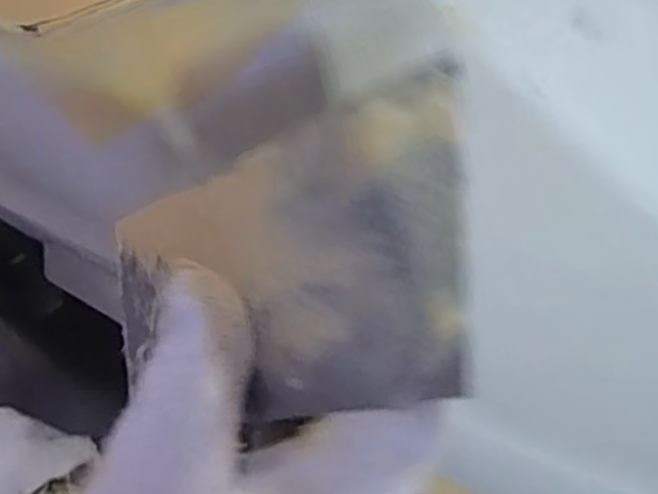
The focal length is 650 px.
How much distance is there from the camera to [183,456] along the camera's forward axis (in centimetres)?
15.7

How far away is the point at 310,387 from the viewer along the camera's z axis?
0.555ft

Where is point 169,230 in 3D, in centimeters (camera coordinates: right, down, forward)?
(-5.2, -0.6, 21.4)

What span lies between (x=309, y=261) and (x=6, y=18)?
17.1cm

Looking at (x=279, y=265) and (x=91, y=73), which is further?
(x=91, y=73)

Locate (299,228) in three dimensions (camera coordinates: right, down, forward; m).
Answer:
(-0.008, -0.005, 0.175)

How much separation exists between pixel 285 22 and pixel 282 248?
0.213 feet

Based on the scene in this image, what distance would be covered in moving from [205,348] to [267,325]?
19 millimetres

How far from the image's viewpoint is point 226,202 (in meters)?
0.195

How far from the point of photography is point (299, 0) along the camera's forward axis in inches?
7.09

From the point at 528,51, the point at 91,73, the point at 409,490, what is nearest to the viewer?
the point at 409,490

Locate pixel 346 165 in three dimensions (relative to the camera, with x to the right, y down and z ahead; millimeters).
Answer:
(4, -21, 166)

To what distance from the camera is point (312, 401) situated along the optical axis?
168 mm

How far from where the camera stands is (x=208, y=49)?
0.208m

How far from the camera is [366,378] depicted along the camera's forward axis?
6.18 inches

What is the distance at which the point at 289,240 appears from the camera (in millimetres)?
178

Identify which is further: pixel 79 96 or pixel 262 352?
pixel 79 96

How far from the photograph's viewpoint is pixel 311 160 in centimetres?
17.5

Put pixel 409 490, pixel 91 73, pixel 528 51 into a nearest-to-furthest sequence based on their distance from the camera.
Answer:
pixel 409 490
pixel 528 51
pixel 91 73

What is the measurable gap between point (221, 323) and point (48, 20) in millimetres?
145

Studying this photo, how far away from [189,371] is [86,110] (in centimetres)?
15.9

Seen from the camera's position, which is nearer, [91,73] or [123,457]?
[123,457]
